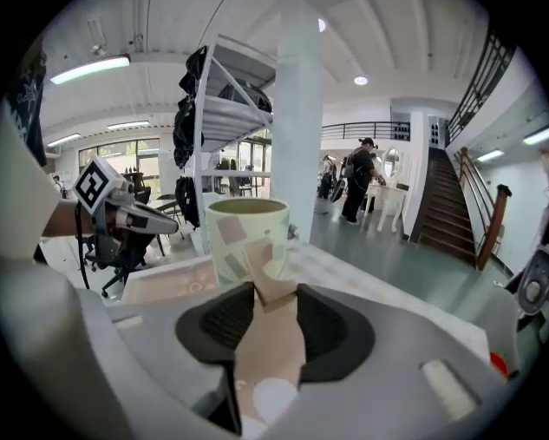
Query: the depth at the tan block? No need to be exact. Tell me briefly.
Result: Around 4 in.
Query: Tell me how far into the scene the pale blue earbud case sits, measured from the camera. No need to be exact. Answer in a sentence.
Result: I'd need a view that shows the pale blue earbud case, and this one doesn't.
